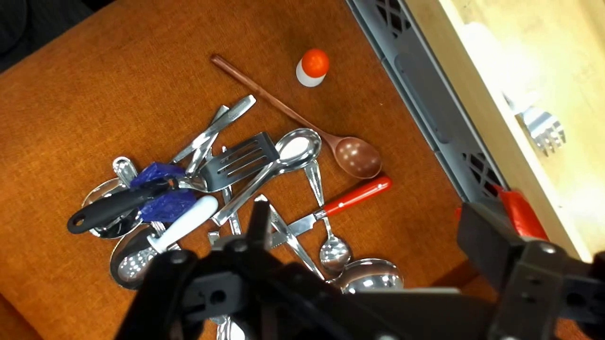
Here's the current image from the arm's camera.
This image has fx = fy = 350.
(1) Is distance camera to the surface at column 107, row 144 smaller than 500 millimeters? Return a boolean.
Solution: true
(2) Find the depth of the surface at column 455, row 310.
Solution: 89 millimeters
(3) How far is the surface at column 94, row 179 from me, looking through this camera?
Solution: 393 millimeters
(4) Let me know the depth of the surface at column 209, row 66.
Solution: 397 millimeters
